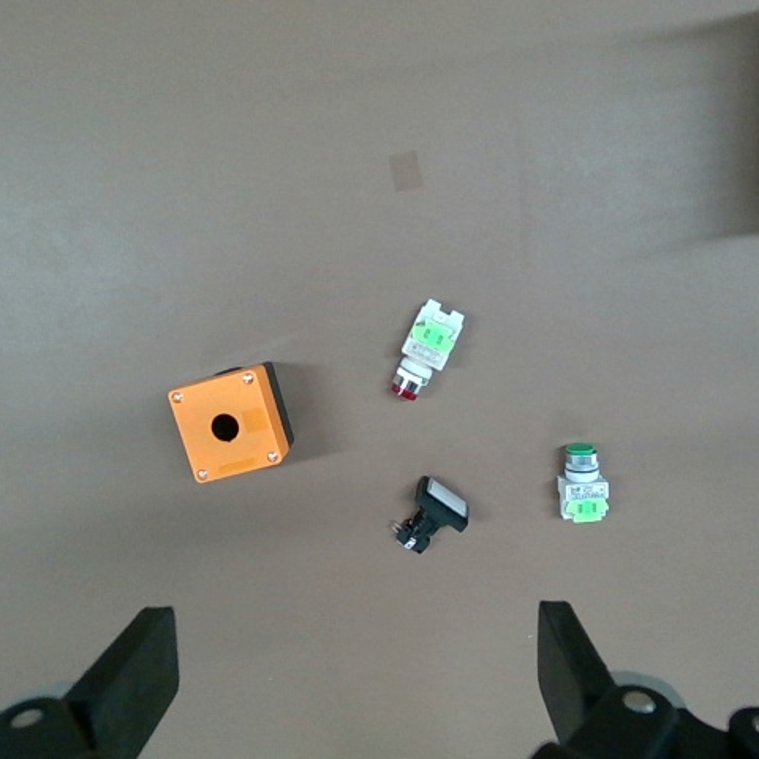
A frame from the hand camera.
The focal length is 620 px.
**How do I reposition the tool tip sideways and up or down so it's aimed at the orange box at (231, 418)?**
Left: 4.9 inches and up: 0.3 inches.

**How far does the hand need to go straight ahead to be even with the orange box?**
12.9 inches.

